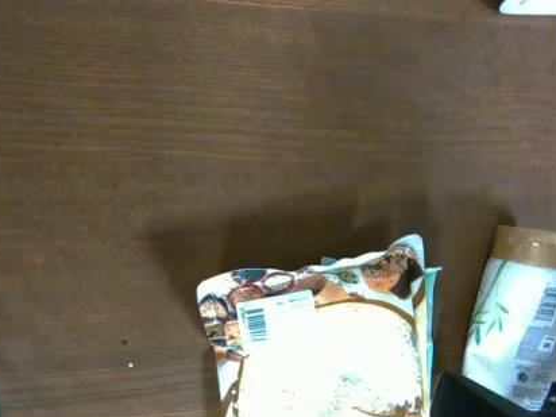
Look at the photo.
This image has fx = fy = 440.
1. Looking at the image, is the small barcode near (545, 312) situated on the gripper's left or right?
right
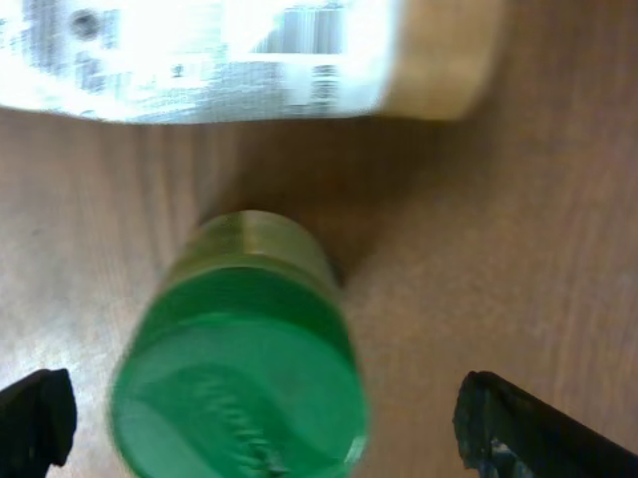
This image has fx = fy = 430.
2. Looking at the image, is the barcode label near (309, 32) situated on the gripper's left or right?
right
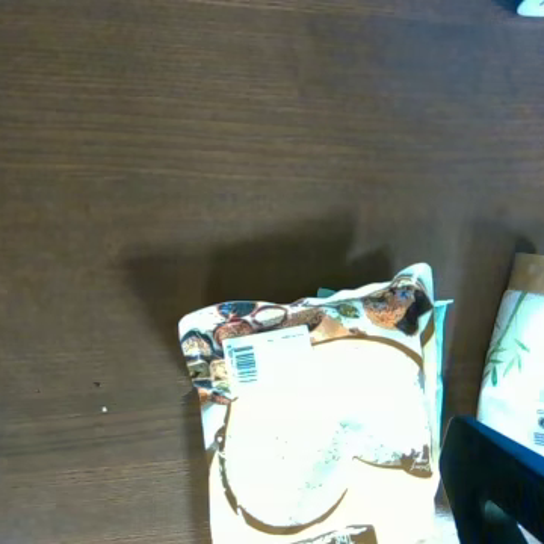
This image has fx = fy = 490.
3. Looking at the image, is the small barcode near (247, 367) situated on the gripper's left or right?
right
